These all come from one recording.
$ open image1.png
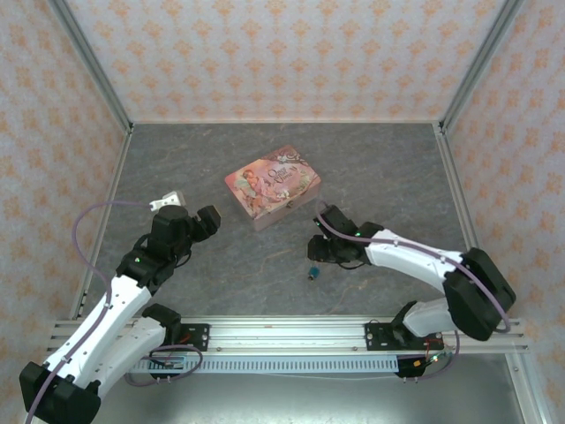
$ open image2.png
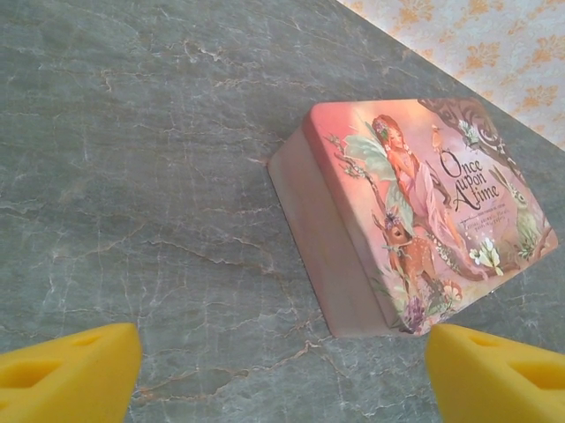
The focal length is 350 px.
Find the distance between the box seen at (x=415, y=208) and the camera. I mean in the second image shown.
26.5 cm
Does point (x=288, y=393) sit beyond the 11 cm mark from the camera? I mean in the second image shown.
yep
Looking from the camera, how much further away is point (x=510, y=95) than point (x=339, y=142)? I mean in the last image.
34.7 cm
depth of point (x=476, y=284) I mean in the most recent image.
26.5 cm
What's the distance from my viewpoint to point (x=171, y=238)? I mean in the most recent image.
26.0 cm
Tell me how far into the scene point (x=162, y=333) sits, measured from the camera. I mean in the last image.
23.3 cm
